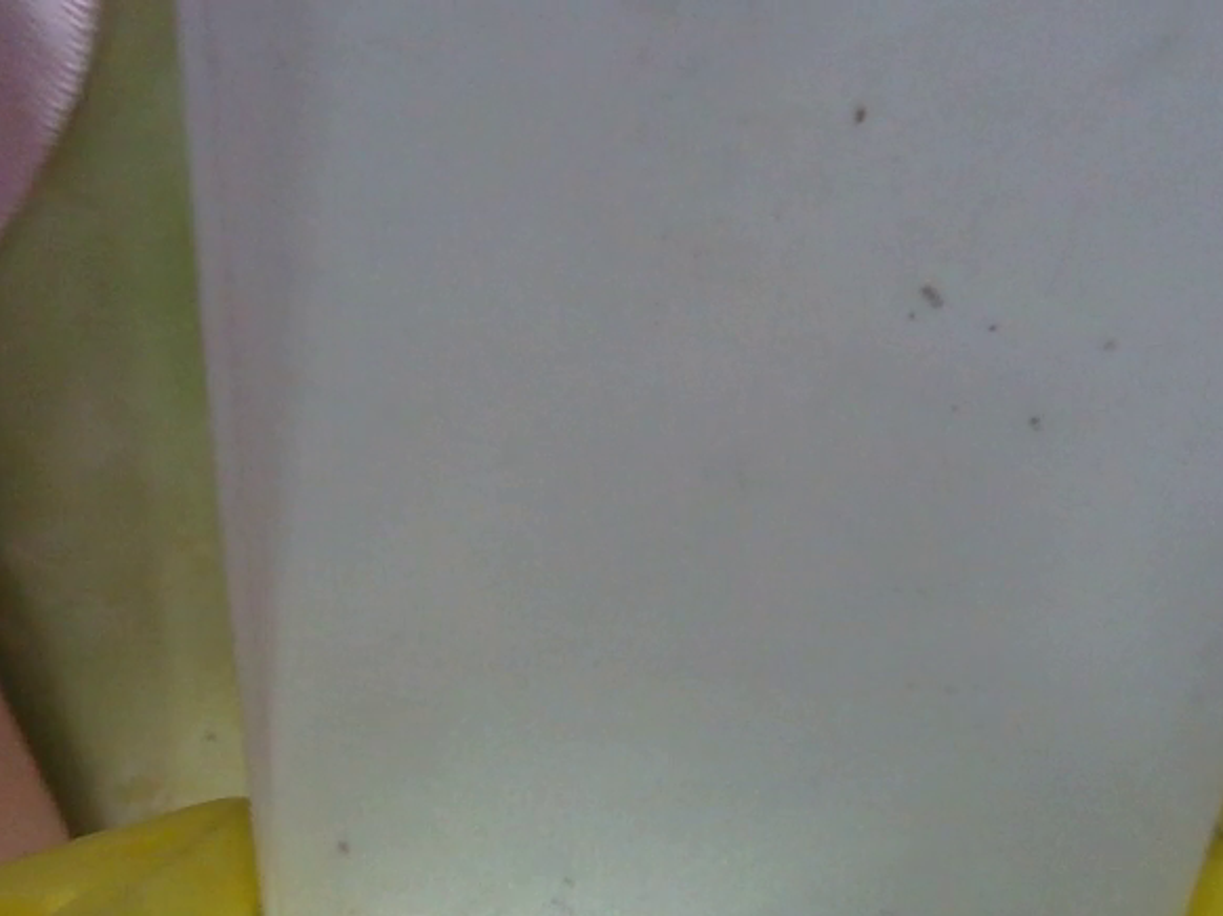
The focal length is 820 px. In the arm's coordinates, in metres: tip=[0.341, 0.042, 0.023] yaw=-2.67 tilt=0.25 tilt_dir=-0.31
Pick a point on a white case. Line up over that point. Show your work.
White case: at (711, 526)
Where the gripper would land: (689, 825)
Error right in the image ~ 0.006 m
Error up in the image ~ 0.040 m
Image right, in the arm's axes = (cos(yaw), sin(yaw)) = (cos(-2.67), sin(-2.67)) = (-0.891, -0.454)
Image up, in the arm's axes = (-sin(yaw), cos(yaw)) = (0.454, -0.891)
Move = error right * image right + error up * image up = 0.006 * (-0.891, -0.454) + 0.040 * (0.454, -0.891) = (0.013, -0.038) m
New position = tip + move = (0.341, 0.042) + (0.013, -0.038) = (0.354, 0.004) m
Distance to move = sqrt(0.013**2 + (-0.038)**2) = 0.040 m
Lined up before the move (within 0.02 m)? 0.040 >= 0.02, so no
